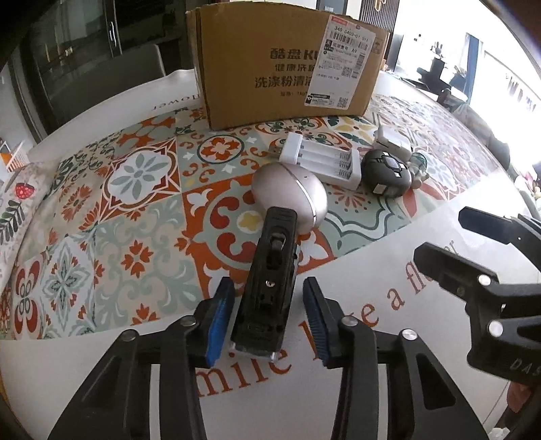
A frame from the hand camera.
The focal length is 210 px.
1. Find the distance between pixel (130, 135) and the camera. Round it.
About 23 centimeters
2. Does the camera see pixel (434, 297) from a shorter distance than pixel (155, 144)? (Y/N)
Y
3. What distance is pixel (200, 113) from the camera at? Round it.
About 25 centimeters
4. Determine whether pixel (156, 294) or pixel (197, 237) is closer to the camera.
Pixel (156, 294)
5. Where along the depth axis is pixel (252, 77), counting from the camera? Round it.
About 17 centimeters
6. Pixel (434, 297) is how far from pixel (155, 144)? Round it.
About 33 centimeters
